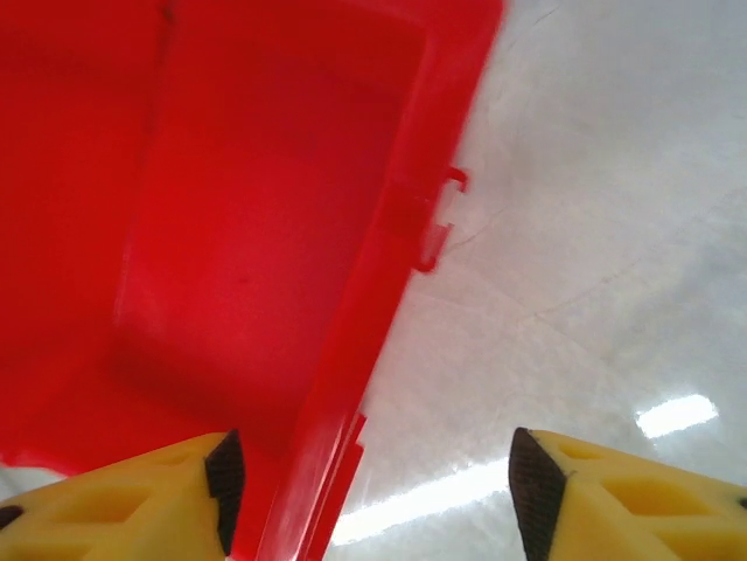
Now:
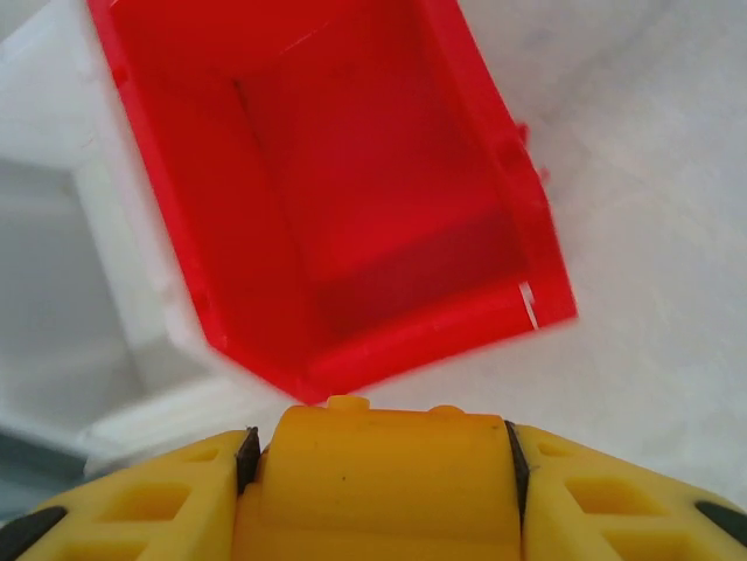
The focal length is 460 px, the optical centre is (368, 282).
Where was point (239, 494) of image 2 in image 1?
on the gripper
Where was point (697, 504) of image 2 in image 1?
on the gripper
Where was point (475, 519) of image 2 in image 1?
out of view
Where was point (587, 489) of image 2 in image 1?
on the gripper
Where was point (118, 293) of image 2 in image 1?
out of view
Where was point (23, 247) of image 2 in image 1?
out of view
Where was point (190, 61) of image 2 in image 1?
out of view
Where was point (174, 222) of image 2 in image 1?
out of view
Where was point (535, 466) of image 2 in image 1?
on the gripper
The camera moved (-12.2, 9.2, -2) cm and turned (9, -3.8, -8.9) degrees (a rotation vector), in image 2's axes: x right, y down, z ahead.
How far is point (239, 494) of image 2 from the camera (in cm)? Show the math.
In image 1: it moves with the camera, so can't triangulate
Depth by eye ≈ 8.0 cm
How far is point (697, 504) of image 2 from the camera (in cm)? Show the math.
In image 1: it moves with the camera, so can't triangulate
Depth by eye ≈ 6.1 cm
